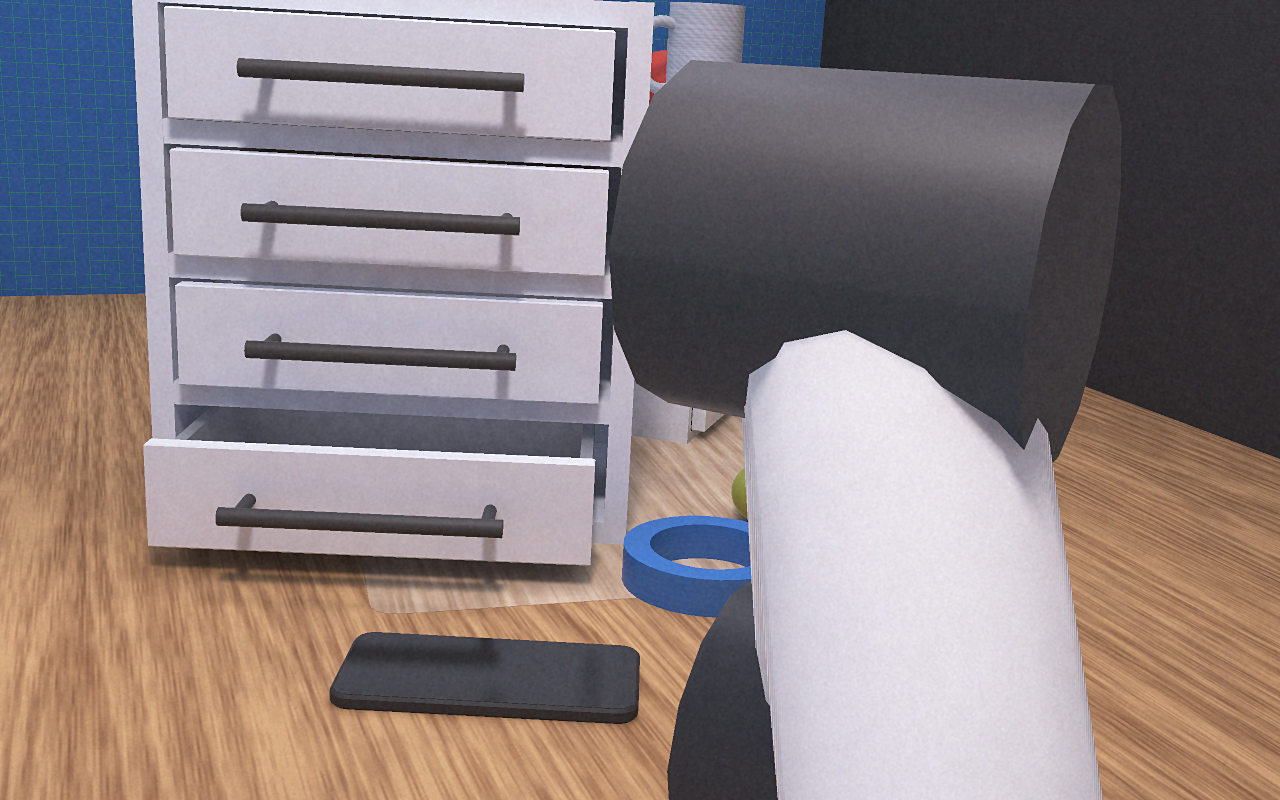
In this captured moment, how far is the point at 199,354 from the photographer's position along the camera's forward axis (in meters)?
0.837

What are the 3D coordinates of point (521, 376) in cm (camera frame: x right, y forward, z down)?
(-7.6, 84.4, -1.5)

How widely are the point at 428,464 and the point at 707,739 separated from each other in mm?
433

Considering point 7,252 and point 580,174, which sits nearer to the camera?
point 580,174

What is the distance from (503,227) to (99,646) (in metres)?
0.325

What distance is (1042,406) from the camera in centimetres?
29.2

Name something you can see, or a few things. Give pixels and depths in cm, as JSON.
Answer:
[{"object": "phone", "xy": [489, 678], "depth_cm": 67.6}]

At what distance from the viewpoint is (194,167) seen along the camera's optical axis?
0.806 metres

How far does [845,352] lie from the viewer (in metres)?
0.283

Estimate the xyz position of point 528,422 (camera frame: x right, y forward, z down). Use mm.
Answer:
(-83, 974, 17)

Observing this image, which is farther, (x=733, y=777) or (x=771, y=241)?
(x=733, y=777)

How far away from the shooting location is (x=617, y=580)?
828mm

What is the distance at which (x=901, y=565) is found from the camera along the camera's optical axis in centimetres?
26.9

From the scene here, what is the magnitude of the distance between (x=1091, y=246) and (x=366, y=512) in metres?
0.566

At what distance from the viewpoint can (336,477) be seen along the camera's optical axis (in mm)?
788

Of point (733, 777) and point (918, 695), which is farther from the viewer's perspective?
point (733, 777)

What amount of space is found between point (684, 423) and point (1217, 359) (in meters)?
0.523

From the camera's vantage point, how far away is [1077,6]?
4.539 feet
